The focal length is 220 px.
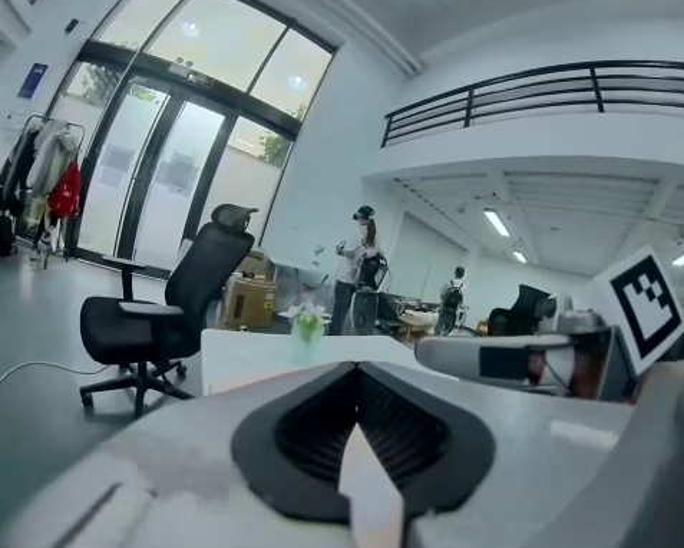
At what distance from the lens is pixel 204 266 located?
0.995m

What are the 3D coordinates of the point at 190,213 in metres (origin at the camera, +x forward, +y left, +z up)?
(2.323, 1.911, 0.724)

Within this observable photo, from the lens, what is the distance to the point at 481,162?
1765mm

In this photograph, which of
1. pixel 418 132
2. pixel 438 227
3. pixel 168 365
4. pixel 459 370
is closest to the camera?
pixel 459 370

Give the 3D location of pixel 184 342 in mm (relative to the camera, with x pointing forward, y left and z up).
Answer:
(832, 697, -315)

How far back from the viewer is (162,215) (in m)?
2.159

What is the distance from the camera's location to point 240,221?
1.025m

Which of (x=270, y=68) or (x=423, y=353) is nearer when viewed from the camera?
(x=423, y=353)

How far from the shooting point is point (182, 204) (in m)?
2.257

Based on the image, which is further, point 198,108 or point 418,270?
point 418,270

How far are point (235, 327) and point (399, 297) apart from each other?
124.33 inches

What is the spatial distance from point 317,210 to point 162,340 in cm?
258.2

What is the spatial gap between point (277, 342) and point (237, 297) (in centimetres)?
166.6

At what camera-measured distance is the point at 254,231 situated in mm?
2803

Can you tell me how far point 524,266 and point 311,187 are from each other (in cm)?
487.8

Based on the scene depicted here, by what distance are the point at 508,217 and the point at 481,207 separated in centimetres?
54.7

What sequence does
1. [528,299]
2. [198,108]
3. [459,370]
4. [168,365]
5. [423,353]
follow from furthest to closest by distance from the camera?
1. [198,108]
2. [528,299]
3. [168,365]
4. [423,353]
5. [459,370]

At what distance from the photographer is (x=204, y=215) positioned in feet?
7.960

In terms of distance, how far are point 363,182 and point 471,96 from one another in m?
1.944

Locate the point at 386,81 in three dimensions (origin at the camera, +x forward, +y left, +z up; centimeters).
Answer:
(285.2, -75.8, 334.1)

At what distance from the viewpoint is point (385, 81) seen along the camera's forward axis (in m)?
2.840

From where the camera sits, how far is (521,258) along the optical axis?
12.937 feet

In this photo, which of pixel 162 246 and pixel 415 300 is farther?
pixel 415 300
